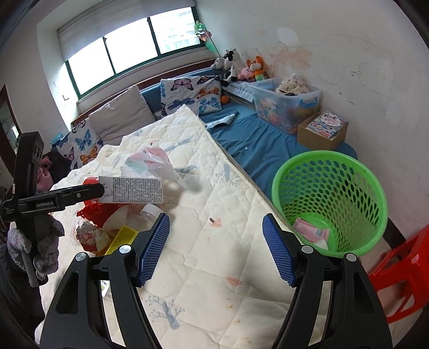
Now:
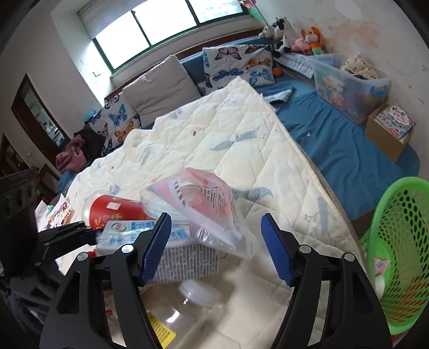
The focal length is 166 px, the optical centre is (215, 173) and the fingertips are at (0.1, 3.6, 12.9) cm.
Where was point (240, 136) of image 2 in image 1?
[181, 142]
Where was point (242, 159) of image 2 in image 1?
[180, 152]
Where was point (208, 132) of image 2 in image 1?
[161, 142]
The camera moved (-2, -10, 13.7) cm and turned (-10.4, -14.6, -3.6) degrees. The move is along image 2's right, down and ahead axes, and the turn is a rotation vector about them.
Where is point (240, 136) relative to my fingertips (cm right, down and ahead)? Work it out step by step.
Same point in image 1: (181, 142)
Lens distortion: small
With the camera's turn undone = (181, 142) rotated by (10.4, 14.6, 3.6) degrees = (226, 109)
Parallax in y = 109 - 136 = -27 px
Pixels from centre = 109 - 173 = -64 px
Depth = (focal length * move down - pixels from centre * move ahead) / parallax = (166 * (-10) - (-64) * 13.7) / (-27) = (-1660 - (-876.8)) / (-27) = -783.2 / (-27) = 29.0 cm
Right of the camera ≈ 4.5 cm
Down from the camera ≈ -6.7 cm
Offset = (right, down, depth) - fingertips = (4.5, -6.7, 29.0) - (0.1, 3.6, 12.9) = (4.4, -10.3, 16.1) cm
Is that point where the fingertips would close? no
